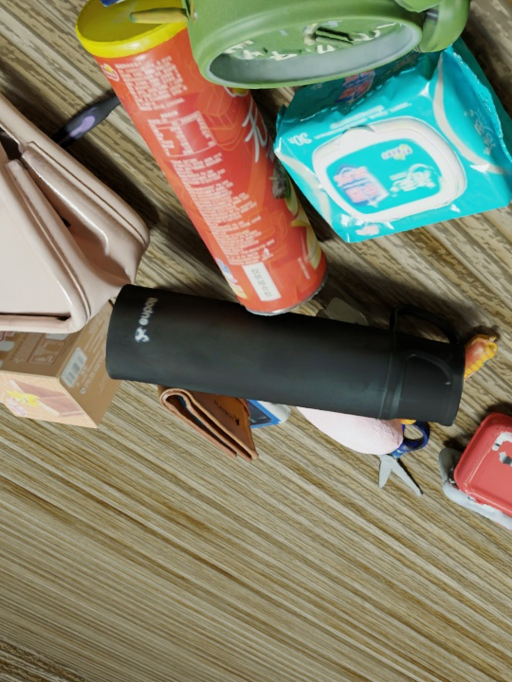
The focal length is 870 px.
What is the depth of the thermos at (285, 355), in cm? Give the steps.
Opposite edges: (108, 328), (461, 387)
Actual size across the line of sight ~ 25.7 cm
Size in the image = sqrt((461 - 108)**2 + (387 - 328)**2) = 358 px
Depth = focal length * actual size / size in the image = 870 * 25.7 / 358 = 62.5 cm
